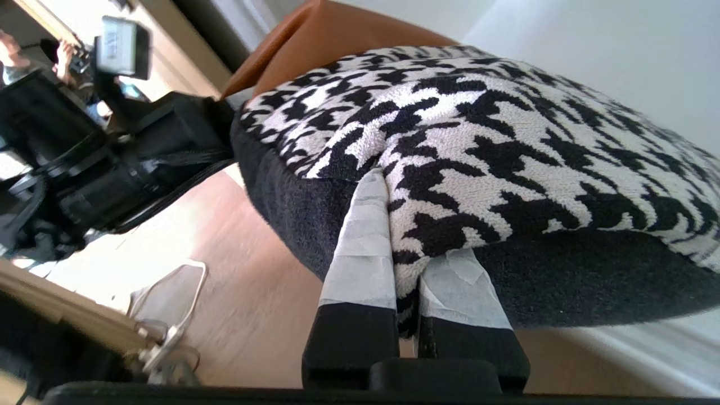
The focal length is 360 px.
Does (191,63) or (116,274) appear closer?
(191,63)

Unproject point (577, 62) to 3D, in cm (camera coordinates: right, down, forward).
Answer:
(31.0, -20.0, 50.7)

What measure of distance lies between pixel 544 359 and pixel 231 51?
937 mm

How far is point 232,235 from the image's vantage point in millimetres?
1734

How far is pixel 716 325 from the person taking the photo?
0.67m

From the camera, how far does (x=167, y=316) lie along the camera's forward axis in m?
1.62

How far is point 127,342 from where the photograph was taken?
1.37 meters

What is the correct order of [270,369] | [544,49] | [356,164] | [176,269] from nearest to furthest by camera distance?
[356,164] → [544,49] → [270,369] → [176,269]

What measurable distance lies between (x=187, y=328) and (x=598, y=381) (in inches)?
56.92

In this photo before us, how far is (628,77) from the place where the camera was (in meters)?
0.46

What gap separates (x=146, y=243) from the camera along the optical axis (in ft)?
6.99

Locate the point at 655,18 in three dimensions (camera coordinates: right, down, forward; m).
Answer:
(0.358, -0.225, 0.432)

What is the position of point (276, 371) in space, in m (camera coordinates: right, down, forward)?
(-0.268, 0.540, 1.164)

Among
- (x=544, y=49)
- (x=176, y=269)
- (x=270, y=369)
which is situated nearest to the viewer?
(x=544, y=49)

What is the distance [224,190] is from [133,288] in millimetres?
695

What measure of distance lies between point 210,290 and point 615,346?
4.754 feet

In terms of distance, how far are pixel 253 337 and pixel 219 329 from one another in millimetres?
199

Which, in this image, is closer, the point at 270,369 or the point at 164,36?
the point at 164,36

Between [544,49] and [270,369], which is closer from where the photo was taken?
[544,49]

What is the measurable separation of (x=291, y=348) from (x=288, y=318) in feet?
0.37

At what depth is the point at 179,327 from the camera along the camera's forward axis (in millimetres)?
1525

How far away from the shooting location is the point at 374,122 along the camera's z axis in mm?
150

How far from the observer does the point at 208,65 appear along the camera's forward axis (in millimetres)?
638
